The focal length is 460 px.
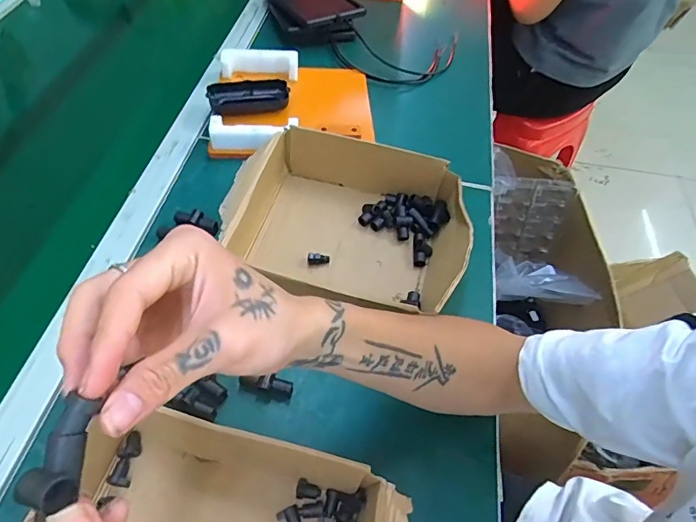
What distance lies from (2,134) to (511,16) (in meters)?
1.24

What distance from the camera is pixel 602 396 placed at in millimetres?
326

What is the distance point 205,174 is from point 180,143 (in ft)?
0.19

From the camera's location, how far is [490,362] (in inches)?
14.27

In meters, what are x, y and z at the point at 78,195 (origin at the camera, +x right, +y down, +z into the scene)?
(-0.786, -0.191, 1.292)

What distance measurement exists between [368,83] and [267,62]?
0.16 m

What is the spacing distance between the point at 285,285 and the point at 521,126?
34.80 inches

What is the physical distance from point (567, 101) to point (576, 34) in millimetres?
198

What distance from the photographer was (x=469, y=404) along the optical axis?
0.37 meters

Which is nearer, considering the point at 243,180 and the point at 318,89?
the point at 243,180

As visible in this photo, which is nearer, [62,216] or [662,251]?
[62,216]

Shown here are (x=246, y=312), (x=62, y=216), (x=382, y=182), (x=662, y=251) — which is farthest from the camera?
(x=662, y=251)

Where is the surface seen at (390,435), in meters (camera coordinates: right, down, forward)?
(0.037, 0.158, 0.419)

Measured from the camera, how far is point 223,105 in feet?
2.07

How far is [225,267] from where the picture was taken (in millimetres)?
222

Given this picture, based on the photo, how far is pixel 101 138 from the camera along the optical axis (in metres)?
1.26

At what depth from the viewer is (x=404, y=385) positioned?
33.0 cm

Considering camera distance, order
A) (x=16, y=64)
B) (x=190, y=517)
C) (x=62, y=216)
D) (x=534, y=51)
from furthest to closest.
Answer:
(x=62, y=216) → (x=16, y=64) → (x=534, y=51) → (x=190, y=517)

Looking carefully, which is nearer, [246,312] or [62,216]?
[246,312]

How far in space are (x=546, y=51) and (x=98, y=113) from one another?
1112 millimetres

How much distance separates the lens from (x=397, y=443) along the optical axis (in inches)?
16.38

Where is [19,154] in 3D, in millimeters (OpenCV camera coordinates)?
(-863, -278, 1158)

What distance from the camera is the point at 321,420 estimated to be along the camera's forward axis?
16.52 inches
